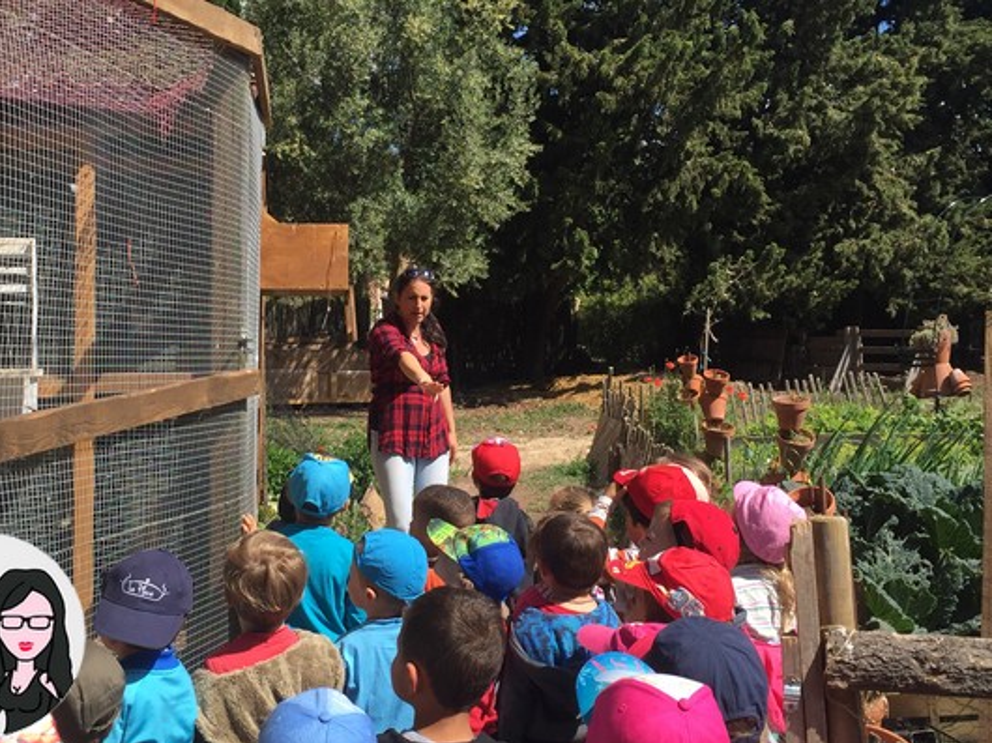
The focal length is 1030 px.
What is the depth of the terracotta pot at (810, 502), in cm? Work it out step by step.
Opposite edges: (789, 495), (834, 497)
Real span ≈ 16.2 cm
Span in pixels = √((834 − 789)² + (497 − 495)²) = 45 px
Depth = focal length × real span / span in pixels = 1030 × 16.2 / 45 = 370.8 cm
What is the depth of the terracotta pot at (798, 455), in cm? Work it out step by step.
Opposite edges: (793, 431), (793, 474)
Real span ≈ 20.7 cm
Span in pixels = 474 − 431 = 43 px
Depth = focal length × real span / span in pixels = 1030 × 20.7 / 43 = 495.8 cm
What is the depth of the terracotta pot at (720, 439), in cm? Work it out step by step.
Opposite edges: (722, 422), (722, 461)
Real span ≈ 22.3 cm
Span in pixels = 461 − 422 = 39 px
Depth = focal length × real span / span in pixels = 1030 × 22.3 / 39 = 588.9 cm
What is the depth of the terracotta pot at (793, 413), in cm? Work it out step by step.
Opposite edges: (787, 393), (787, 434)
Real span ≈ 19.9 cm
Span in pixels = 434 − 393 = 41 px
Depth = focal length × real span / span in pixels = 1030 × 19.9 / 41 = 499.9 cm
